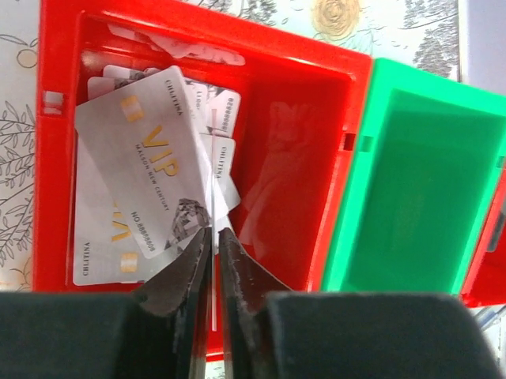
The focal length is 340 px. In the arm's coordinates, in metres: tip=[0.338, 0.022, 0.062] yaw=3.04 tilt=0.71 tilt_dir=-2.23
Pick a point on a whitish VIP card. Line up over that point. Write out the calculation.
Whitish VIP card: at (135, 126)
Spot straight below the gripper: (183, 207)
Error right in the image: about -0.024 m
Error up in the image: about 0.044 m
Image right, in the arm's axes = (cos(yaw), sin(yaw)) = (cos(3.04), sin(3.04)) = (-0.995, 0.101)
Image up, in the arm's axes = (-sin(yaw), cos(yaw)) = (-0.101, -0.995)
Move = error right * image right + error up * image up = -0.024 * (-0.995, 0.101) + 0.044 * (-0.101, -0.995) = (0.019, -0.046) m
Target = tip + move = (0.338, 0.022) + (0.019, -0.046) = (0.357, -0.024) m
Length of the move = sqrt(0.019^2 + (-0.046)^2) = 0.050 m
Lined up before the move (within 0.02 m)? 0.050 >= 0.02, so no
